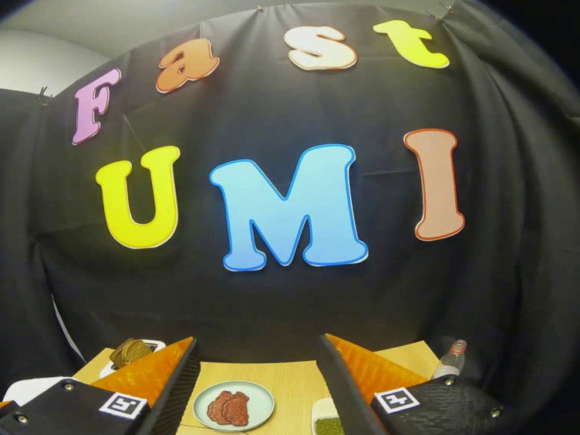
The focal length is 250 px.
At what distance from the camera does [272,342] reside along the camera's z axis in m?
0.61

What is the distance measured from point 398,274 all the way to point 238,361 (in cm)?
54.7

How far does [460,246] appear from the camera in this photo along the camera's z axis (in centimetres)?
54.8

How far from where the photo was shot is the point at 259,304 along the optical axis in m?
0.60

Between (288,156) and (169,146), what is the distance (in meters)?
0.32

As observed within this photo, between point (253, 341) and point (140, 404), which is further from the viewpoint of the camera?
point (253, 341)

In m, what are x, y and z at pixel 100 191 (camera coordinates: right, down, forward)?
(-0.559, -0.103, 0.579)

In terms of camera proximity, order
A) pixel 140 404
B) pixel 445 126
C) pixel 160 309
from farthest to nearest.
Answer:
pixel 160 309 > pixel 445 126 > pixel 140 404

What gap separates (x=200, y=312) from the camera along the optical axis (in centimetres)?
61.1

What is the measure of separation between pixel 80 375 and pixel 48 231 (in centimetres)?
62.1

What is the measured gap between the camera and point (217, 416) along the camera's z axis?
380mm

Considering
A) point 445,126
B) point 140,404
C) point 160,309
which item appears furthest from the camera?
point 160,309

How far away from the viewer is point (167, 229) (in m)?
0.59

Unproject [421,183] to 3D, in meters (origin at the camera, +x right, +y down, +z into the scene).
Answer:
(0.326, -0.098, 0.543)

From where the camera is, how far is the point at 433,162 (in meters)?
0.53

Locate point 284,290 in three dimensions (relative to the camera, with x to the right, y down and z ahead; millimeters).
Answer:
(-11, 205, 591)

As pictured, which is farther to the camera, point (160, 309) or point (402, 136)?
point (160, 309)

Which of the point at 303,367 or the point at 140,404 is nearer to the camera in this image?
the point at 140,404

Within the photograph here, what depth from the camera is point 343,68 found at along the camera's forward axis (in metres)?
0.55

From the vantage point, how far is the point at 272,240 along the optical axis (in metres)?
0.58

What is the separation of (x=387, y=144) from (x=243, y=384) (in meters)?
0.78

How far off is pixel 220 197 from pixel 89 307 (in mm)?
686

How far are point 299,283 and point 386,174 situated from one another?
36.3cm
